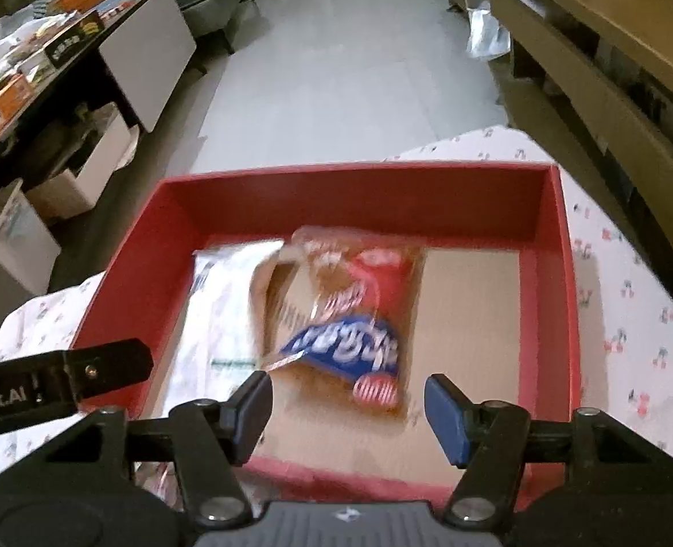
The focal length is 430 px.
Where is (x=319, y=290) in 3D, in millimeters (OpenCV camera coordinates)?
(-12, 11, 286)

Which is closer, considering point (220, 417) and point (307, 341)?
point (220, 417)

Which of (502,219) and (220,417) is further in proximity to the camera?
(502,219)

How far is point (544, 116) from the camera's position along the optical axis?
58.2 centimetres

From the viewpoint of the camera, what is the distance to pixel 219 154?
98.8 centimetres

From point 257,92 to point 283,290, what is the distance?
1.02m

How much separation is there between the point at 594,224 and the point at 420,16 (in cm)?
129.3

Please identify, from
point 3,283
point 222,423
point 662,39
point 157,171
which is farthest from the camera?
point 157,171

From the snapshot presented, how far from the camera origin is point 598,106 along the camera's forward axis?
1.072 feet

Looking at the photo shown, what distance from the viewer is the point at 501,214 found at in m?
0.26

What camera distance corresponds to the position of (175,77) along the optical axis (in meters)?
1.12

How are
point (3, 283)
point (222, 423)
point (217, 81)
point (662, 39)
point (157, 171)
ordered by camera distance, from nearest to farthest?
point (222, 423) < point (662, 39) < point (3, 283) < point (157, 171) < point (217, 81)

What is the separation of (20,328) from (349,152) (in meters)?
0.69

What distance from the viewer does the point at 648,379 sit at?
0.20 metres

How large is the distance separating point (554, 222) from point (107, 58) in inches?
38.06

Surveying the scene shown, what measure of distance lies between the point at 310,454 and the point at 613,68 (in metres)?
0.41

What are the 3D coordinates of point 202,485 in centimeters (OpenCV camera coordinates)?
(-2.2, 3.4, 6.1)

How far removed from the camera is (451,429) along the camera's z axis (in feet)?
0.33

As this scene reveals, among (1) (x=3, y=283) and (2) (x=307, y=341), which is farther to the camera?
(1) (x=3, y=283)

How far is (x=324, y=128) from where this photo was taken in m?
0.94

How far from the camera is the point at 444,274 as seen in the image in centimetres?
27.5

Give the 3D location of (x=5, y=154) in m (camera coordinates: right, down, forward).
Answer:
(-0.520, -0.191, 0.502)

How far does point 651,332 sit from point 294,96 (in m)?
1.05
